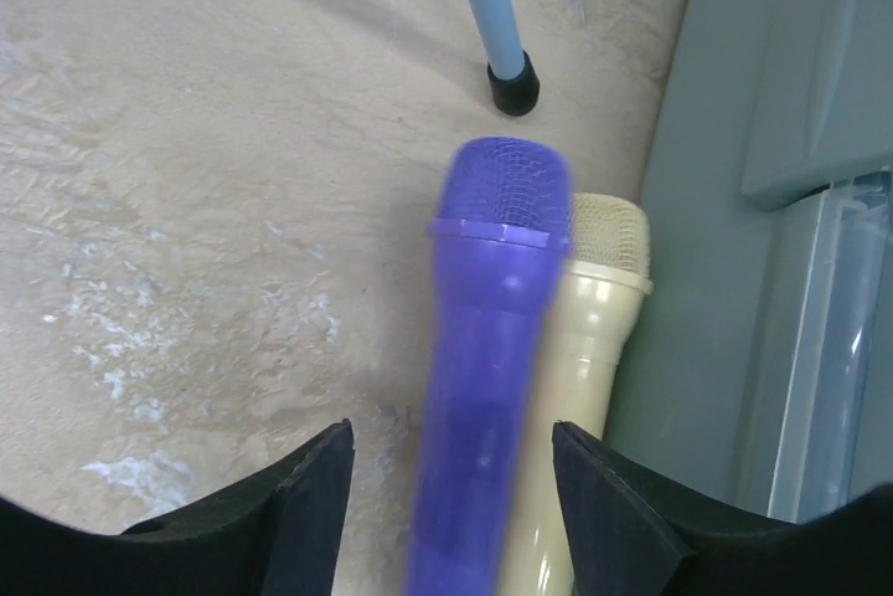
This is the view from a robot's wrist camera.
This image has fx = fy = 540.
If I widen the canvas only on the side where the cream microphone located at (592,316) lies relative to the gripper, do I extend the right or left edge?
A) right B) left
A
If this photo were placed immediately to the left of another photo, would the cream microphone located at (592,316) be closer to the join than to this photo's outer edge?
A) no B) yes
B
